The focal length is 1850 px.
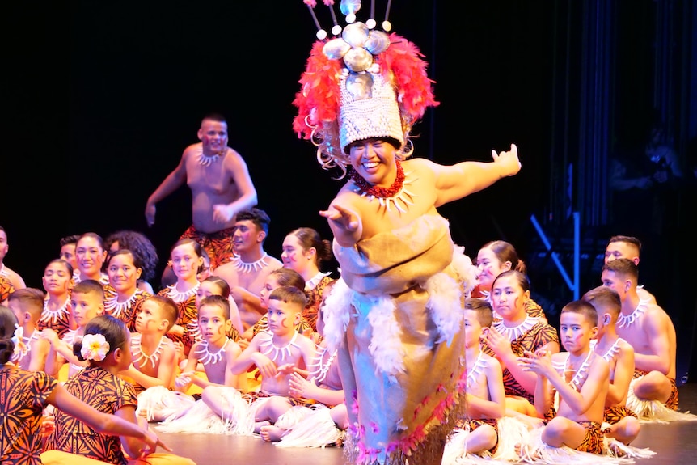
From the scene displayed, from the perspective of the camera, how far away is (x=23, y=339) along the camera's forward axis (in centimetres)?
916

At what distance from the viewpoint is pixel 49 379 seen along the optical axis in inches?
201

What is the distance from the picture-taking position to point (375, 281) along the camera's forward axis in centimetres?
515

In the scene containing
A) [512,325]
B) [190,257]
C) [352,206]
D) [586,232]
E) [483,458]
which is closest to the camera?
[352,206]

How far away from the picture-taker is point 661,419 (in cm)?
904

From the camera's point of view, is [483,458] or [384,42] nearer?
[384,42]

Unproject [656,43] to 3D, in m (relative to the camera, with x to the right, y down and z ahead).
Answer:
(2.00, -1.23, 12.01)

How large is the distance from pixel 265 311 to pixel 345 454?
528 cm

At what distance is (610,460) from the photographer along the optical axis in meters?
7.11

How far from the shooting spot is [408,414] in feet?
17.0

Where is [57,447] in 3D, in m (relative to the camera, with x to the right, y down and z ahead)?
(-0.91, 0.68, 5.81)

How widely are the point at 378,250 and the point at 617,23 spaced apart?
766 cm

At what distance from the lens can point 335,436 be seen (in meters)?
7.91

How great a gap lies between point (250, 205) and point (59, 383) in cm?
704

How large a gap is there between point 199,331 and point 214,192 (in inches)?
129

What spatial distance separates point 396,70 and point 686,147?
6.74 m

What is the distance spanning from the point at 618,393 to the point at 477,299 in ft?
2.35

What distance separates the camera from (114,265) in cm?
1019

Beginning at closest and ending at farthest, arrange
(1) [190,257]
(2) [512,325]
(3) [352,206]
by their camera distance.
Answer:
1. (3) [352,206]
2. (2) [512,325]
3. (1) [190,257]

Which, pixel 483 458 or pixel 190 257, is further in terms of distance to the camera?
pixel 190 257

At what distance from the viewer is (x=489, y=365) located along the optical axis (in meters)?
7.49

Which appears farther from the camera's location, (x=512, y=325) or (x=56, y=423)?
(x=512, y=325)

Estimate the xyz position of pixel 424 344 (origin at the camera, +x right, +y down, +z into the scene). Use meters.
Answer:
(0.21, 0.31, 5.22)
